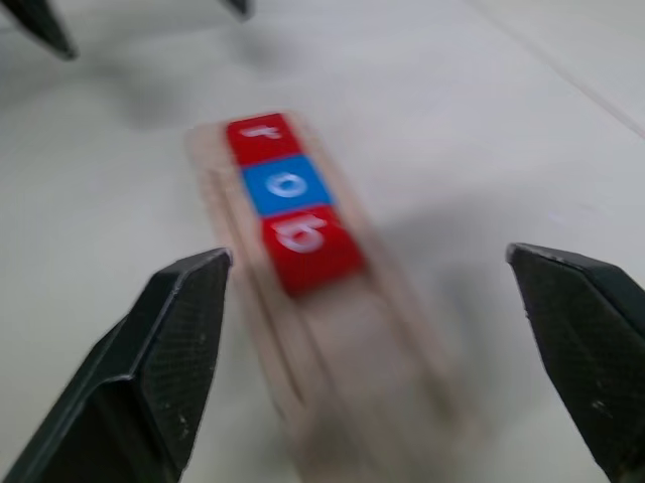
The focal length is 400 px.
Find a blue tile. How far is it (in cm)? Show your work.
Location: (285, 185)
Opposite edges: (250, 193), (320, 178)
Apparent size = sqrt((320 - 250)**2 + (193 - 178)**2) = 72 px
Actual size ~ 3.1 cm
Distance = focal length * actual size / apparent size = 400 * 3.1 / 72 = 17.2 cm
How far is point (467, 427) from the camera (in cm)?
12.0
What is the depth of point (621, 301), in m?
0.07
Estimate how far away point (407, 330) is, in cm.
14.0
